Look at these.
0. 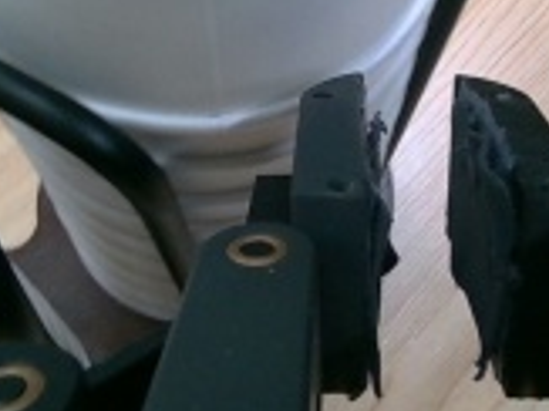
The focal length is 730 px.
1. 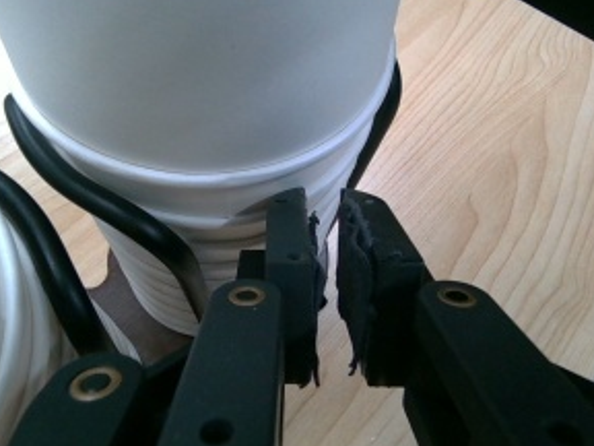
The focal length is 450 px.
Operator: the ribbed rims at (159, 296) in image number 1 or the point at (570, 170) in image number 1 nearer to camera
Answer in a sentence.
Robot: Looking at the ribbed rims at (159, 296) in image number 1 and the point at (570, 170) in image number 1, what sits nearer the lens is the ribbed rims at (159, 296) in image number 1.
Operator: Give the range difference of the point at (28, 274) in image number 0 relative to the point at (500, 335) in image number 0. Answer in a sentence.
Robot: The camera's distance to the point at (28, 274) in image number 0 is greater than its distance to the point at (500, 335) in image number 0 by 14.3 cm.
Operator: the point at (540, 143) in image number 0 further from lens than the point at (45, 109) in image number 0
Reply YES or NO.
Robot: NO
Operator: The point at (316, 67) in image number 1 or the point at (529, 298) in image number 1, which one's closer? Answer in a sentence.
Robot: Between the point at (529, 298) in image number 1 and the point at (316, 67) in image number 1, the one that comes first in depth is the point at (316, 67) in image number 1.
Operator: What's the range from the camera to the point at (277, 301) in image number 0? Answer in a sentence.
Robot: The point at (277, 301) in image number 0 has a depth from the camera of 6.6 cm.
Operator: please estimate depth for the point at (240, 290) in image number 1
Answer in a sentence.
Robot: Seen from the camera, the point at (240, 290) in image number 1 lies at a depth of 7.2 cm.
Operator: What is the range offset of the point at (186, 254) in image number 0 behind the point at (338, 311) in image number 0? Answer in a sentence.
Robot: Behind the point at (338, 311) in image number 0, at a greater camera distance, sits the point at (186, 254) in image number 0, by 4.6 cm.
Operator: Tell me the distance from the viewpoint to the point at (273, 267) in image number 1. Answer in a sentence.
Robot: From the look of it, the point at (273, 267) in image number 1 is 7.5 cm from the camera.
